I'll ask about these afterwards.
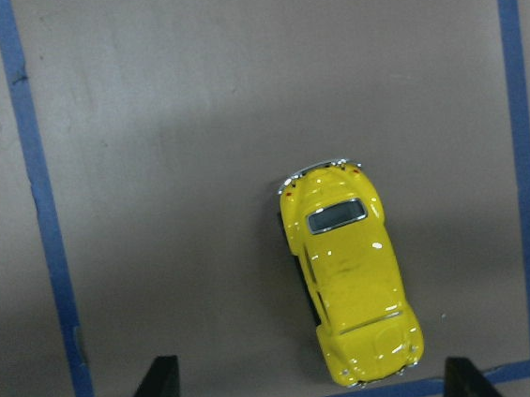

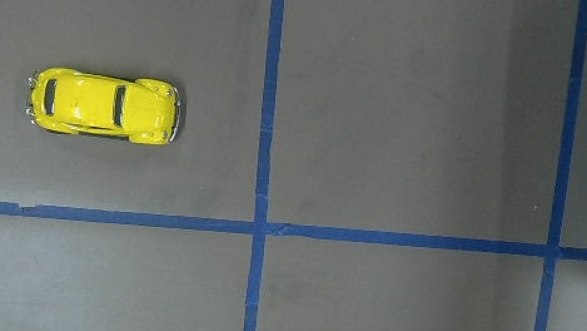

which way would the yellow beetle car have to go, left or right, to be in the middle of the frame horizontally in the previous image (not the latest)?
Left

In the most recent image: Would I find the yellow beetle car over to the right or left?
Left

